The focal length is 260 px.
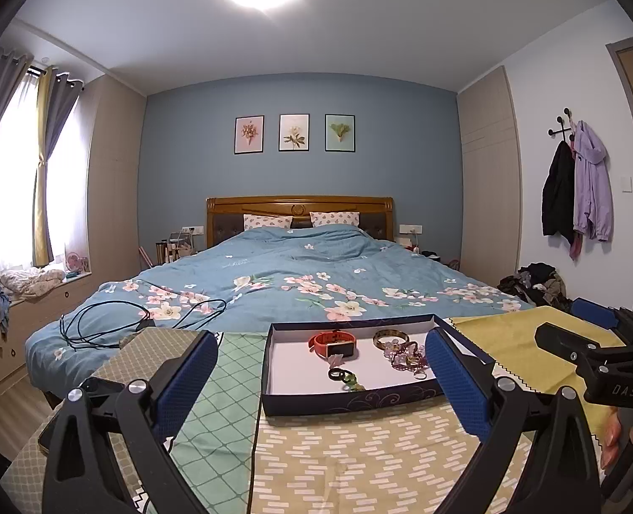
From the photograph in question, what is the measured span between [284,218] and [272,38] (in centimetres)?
165.3

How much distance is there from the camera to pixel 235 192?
7.945ft

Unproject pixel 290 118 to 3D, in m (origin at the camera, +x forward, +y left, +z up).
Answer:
(2.316, 0.262, 1.375)

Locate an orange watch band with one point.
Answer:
(333,338)

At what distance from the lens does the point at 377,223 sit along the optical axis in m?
2.396

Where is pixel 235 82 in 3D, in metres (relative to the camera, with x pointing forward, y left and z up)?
(2.220, 0.876, 1.872)

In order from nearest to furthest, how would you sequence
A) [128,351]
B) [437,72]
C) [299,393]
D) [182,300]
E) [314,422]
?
[314,422]
[299,393]
[128,351]
[182,300]
[437,72]

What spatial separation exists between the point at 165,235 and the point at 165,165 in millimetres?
761

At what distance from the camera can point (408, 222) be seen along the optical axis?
2.524m

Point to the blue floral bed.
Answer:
(318,273)

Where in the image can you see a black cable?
(121, 319)

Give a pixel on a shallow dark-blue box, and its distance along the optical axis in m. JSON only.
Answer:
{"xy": [360, 401], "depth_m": 0.246}

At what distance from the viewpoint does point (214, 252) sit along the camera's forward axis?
5.405 feet

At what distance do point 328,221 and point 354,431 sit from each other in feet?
6.844

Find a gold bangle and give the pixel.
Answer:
(391, 337)

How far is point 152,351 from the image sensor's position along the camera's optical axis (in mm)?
337

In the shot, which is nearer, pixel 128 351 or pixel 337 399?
pixel 337 399

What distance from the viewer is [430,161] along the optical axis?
242.1 cm

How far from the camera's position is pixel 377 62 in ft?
6.445

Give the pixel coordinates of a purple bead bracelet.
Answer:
[407, 359]

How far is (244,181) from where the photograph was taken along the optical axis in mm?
2409

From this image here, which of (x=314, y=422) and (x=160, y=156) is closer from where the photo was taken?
(x=314, y=422)

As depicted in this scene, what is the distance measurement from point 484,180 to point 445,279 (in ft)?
5.362
